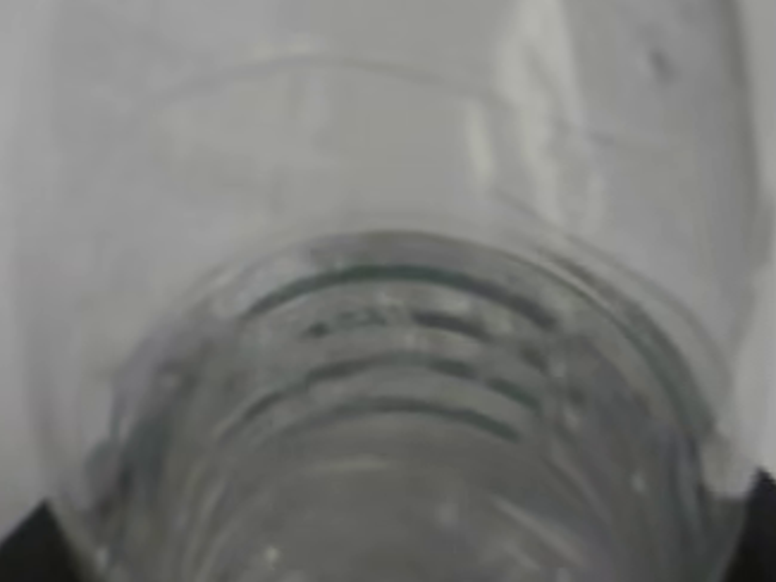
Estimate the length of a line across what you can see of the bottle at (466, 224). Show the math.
Actual size ≈ 15.6 cm
Opposite edges: (20, 224), (767, 224)
Size in pixels = 767 - 20 = 747 px
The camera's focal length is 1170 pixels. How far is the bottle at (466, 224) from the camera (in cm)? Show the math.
Depth = focal length × actual size / size in pixels = 1170 × 15.6 / 747 = 24.4 cm
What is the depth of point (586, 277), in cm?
23.1
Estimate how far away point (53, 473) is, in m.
0.203
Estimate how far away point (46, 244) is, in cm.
24.5
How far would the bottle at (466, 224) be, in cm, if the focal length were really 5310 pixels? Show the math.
Depth = focal length × actual size / size in pixels = 5310 × 15.6 / 747 = 110.9 cm
